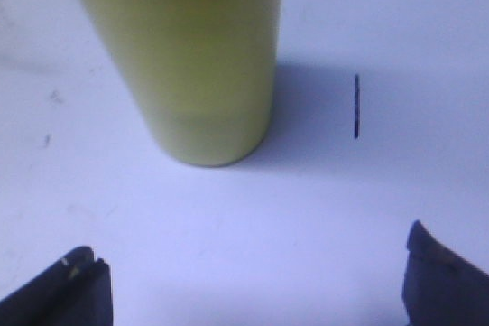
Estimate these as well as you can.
Question: Relative to the gripper, where exactly is the cup at (185, 17): left/right, above/below, ahead/behind? A rough figure will do. Tell me briefly.
Answer: 0.02 meters left, 0.06 meters up and 0.02 meters forward to get there.

